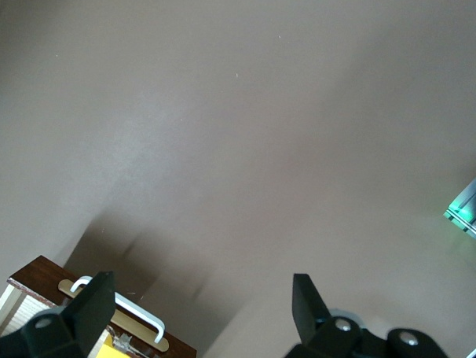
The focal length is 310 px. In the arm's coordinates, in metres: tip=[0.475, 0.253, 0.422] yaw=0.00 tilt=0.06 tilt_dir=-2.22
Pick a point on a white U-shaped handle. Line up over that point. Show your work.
White U-shaped handle: at (122, 302)
Going straight down, the gripper lands at: (226, 164)
Gap right in the picture: about -0.169 m
Gap up in the picture: about -0.206 m
Picture right, in the arm's axes = (cos(yaw), sin(yaw)) = (cos(0.00), sin(0.00)) = (1.000, 0.000)
Picture up, in the arm's axes = (-sin(yaw), cos(yaw)) = (0.000, 1.000)
Move = gap right * picture right + gap up * picture up = -0.169 * (1.000, 0.000) + (-0.206) * (0.000, 1.000) = (-0.169, -0.206) m
New position = tip + move = (0.475, 0.253) + (-0.169, -0.206) = (0.306, 0.047) m
Length of the move = sqrt((-0.169)^2 + (-0.206)^2) = 0.266 m
Lined up before moving (within 0.02 m)? 0.266 >= 0.02, so no
